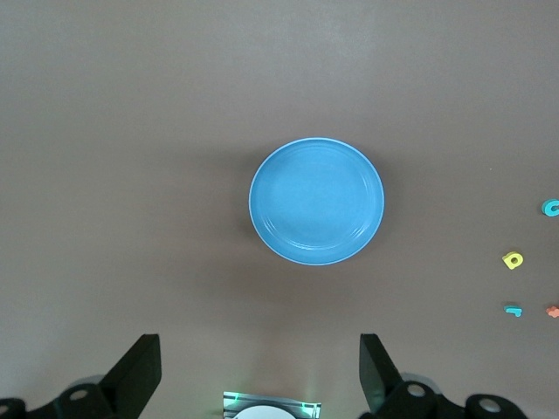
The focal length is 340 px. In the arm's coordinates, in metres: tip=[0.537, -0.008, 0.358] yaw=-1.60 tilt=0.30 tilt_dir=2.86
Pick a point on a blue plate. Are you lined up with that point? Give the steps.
Blue plate: pixel (316, 201)
Going straight down, the gripper lands at: (293, 165)
Gap right in the picture ≈ 0.036 m
Gap up in the picture ≈ -0.056 m
Picture right, in the arm's axes = (cos(yaw), sin(yaw)) = (cos(-1.60), sin(-1.60)) = (-0.029, -1.000)
Picture up, in the arm's axes = (-sin(yaw), cos(yaw)) = (1.000, -0.029)
Move = gap right × picture right + gap up × picture up = 0.036 × (-0.029, -1.000) + (-0.056) × (1.000, -0.029) = (-0.057, -0.034) m
Goal = tip + move = (0.537, -0.008) + (-0.057, -0.034) = (0.480, -0.042) m
Length of the move = √((-0.057)² + (-0.034)²) = 0.066 m
Lined up (within 0.02 m)? 0.066 ≥ 0.02, so no
